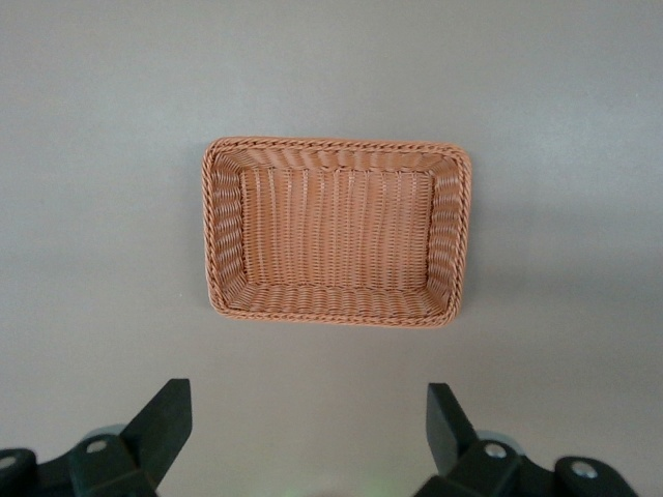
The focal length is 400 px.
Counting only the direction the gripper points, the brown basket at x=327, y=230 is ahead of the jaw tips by 43cm.
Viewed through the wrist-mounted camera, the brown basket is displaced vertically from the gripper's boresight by 6cm up.
